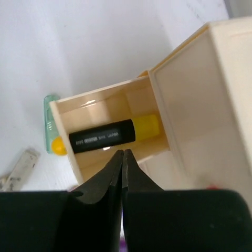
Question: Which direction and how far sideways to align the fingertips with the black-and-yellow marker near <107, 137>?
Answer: Left: 0.022m

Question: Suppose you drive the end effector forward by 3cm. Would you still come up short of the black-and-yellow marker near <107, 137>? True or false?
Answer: True

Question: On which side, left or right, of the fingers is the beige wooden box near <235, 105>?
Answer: Right

